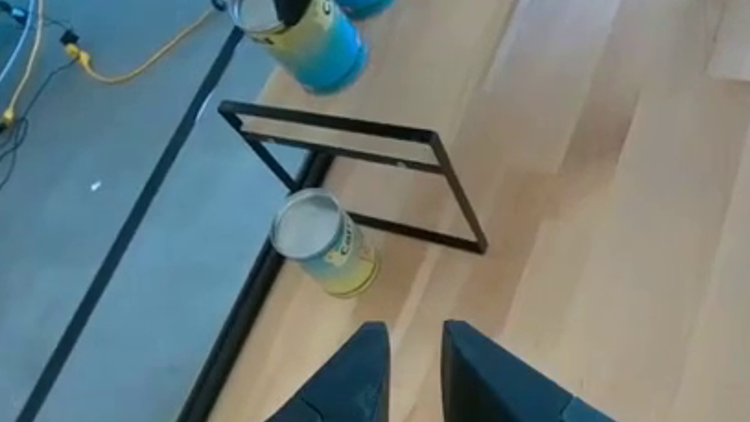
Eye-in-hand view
Aiming the tool tip at the blue can at <316, 46> without moving forward requires 41 mm to the left and 43 mm up.
The fingertips would come level with the blue can at <316, 46> after a forward move of 377 mm.
